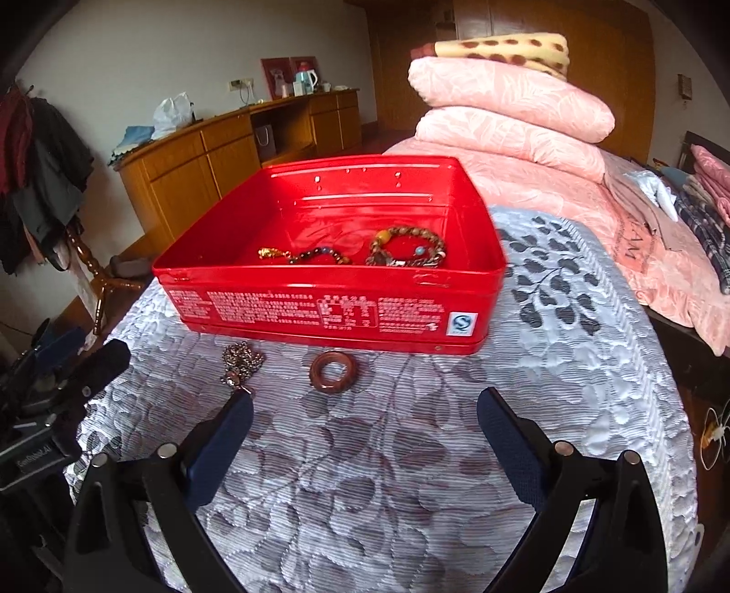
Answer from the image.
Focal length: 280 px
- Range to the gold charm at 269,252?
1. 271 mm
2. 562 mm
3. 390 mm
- 1
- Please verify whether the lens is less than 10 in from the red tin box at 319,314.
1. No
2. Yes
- 2
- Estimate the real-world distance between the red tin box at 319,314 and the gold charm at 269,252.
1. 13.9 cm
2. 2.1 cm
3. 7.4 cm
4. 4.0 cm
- 1
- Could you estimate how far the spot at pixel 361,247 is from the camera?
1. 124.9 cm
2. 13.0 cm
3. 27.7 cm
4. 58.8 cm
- 3
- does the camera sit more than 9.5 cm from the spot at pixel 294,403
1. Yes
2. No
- 1
